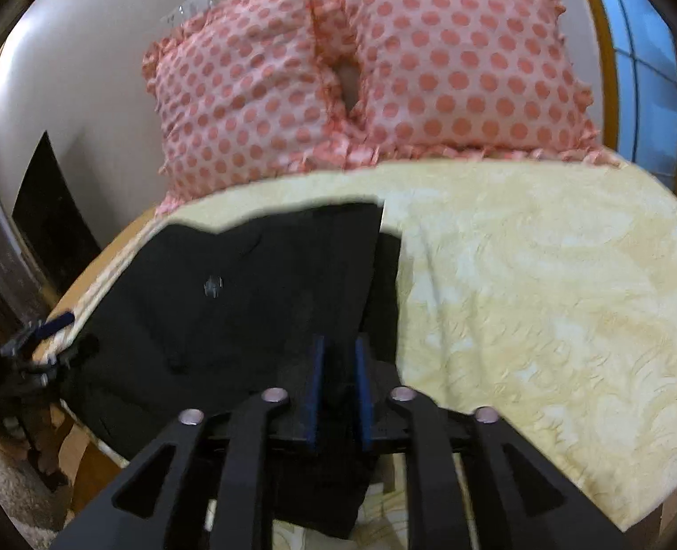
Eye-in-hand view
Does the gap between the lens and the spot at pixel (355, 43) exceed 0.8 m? no
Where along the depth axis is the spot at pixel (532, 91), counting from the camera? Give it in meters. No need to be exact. The spot at pixel (532, 91) has a depth from the camera of 0.25 m.
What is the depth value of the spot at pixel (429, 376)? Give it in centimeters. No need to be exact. The distance between the lens and the spot at pixel (429, 376) is 13 cm.
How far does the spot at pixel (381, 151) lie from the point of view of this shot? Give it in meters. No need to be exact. The z-distance from the camera to the spot at pixel (381, 151) is 0.39 m.
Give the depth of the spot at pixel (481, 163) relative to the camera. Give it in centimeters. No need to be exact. The distance from the camera to the spot at pixel (481, 163) is 32 cm.
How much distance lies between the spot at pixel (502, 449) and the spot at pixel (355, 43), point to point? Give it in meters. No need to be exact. As the crow flies, the spot at pixel (502, 449) to the spot at pixel (355, 43) is 0.55 m.
